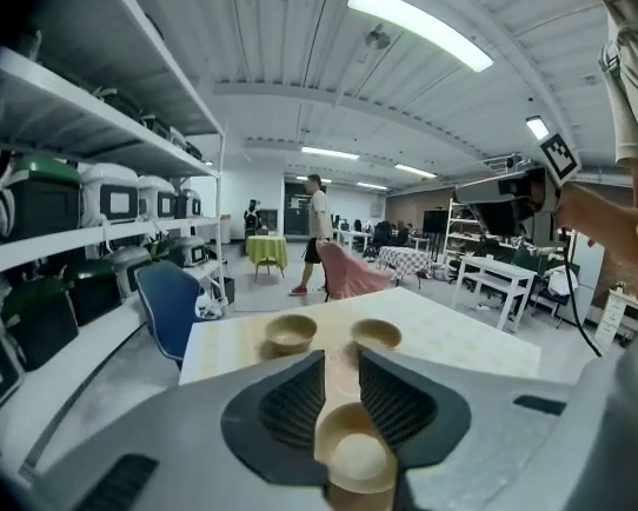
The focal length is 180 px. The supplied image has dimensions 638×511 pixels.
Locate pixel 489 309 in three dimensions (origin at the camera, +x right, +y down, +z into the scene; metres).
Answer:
(2.617, 0.829, 1.960)

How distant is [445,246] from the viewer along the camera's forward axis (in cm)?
418.5

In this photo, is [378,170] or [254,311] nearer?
[254,311]

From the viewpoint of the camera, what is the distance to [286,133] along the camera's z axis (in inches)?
139.16

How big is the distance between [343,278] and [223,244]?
194.63 inches

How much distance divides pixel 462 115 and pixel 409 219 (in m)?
4.037

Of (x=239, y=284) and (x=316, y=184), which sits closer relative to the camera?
(x=316, y=184)

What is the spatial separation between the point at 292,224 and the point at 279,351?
17.553 feet

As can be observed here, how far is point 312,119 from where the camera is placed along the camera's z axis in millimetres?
2889

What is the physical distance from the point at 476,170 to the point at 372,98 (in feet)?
11.428

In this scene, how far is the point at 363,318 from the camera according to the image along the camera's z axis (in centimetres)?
51.3

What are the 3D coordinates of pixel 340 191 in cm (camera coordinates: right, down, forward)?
(66.0, -204.4, 544.8)

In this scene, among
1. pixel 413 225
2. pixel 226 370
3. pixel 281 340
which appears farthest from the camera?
pixel 413 225

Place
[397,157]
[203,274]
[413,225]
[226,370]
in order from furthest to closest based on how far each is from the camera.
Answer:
1. [413,225]
2. [397,157]
3. [203,274]
4. [226,370]

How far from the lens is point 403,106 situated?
6.842ft

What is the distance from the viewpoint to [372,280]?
1640mm

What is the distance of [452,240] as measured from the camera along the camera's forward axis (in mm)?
4032

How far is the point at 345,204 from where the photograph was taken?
554.0 centimetres

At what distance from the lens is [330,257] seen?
1.653 meters

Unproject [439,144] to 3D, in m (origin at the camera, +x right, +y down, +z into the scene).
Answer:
(2.440, -2.385, 2.875)

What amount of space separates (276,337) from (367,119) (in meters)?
3.575

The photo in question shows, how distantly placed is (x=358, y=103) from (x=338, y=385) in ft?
10.331

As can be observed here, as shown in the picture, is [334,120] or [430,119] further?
[334,120]
